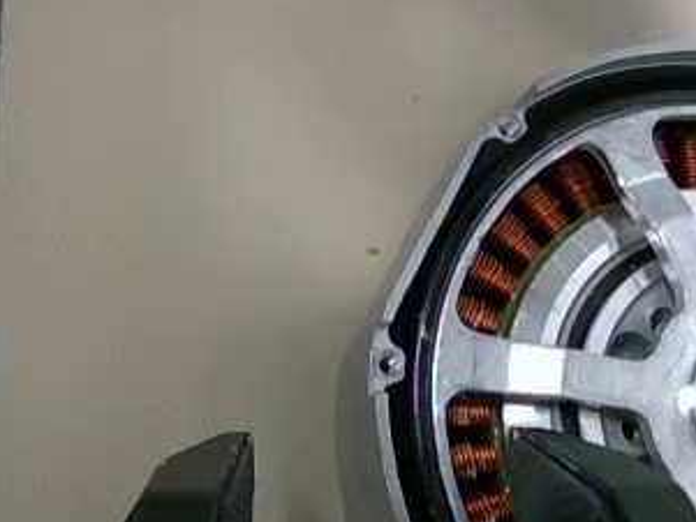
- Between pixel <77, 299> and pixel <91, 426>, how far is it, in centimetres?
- About 1.8 centimetres.
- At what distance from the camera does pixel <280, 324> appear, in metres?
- About 0.129 metres.
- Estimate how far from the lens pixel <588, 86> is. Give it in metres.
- About 0.124 metres.
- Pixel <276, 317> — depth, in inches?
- About 5.1 inches.
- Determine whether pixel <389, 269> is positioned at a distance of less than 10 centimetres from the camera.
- No.
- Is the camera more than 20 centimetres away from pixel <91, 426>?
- No.
